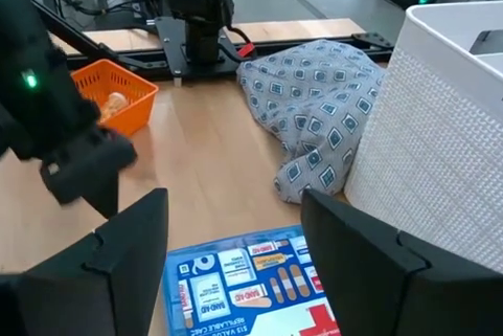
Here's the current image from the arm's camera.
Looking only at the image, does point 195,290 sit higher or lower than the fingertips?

Lower.

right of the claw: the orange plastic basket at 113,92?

Nope.

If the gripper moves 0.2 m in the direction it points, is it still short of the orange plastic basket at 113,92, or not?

Yep.

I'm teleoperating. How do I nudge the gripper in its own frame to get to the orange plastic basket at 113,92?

Left: 0.150 m, down: 0.044 m, forward: 0.398 m.

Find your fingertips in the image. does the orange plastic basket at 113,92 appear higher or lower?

Higher.

